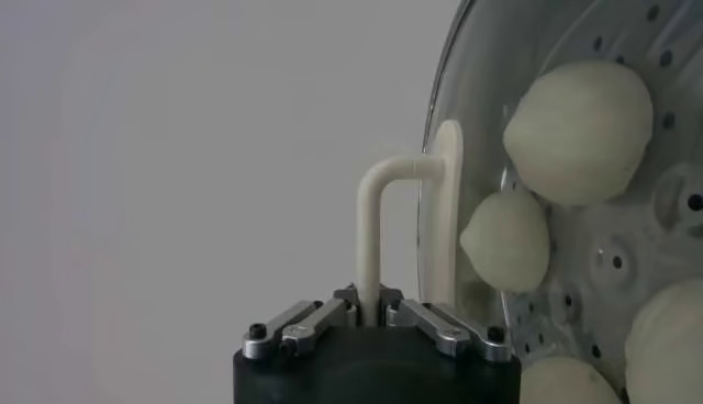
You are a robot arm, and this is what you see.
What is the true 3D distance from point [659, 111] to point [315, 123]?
approx. 36.5 centimeters
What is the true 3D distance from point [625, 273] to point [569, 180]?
approx. 5.5 centimeters
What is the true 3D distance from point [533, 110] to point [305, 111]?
approx. 32.3 centimeters
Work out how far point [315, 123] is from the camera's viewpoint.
approx. 47.0 centimeters
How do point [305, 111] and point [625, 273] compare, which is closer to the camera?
point [625, 273]
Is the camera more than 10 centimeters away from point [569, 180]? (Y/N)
Y
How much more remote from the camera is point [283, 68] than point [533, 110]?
approx. 26.2 centimeters
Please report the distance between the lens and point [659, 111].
approx. 16.4 centimeters
